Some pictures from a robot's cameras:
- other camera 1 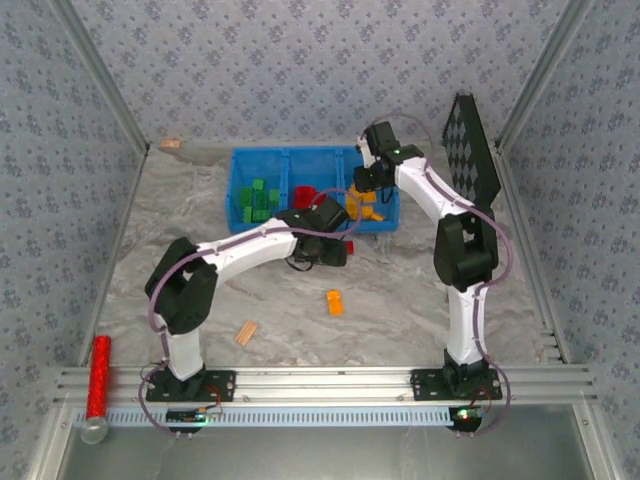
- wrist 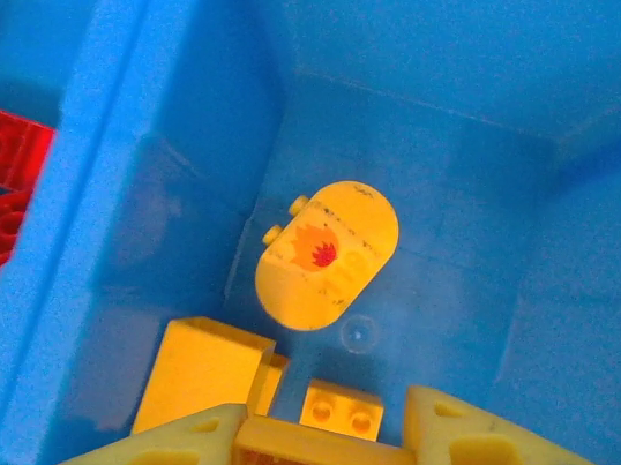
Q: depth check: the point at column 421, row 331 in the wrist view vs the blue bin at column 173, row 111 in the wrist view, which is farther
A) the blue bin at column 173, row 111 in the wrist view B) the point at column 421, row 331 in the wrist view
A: B)
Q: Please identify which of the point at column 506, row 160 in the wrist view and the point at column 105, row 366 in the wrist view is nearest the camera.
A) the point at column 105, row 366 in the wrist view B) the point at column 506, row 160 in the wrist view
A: A)
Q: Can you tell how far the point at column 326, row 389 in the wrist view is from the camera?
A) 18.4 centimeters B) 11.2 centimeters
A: A)
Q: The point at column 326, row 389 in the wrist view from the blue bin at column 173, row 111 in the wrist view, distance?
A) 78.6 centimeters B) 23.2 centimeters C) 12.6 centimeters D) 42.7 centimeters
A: C)
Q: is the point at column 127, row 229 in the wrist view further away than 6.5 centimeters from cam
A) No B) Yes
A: B)
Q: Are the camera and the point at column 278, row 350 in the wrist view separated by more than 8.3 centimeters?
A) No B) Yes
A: B)
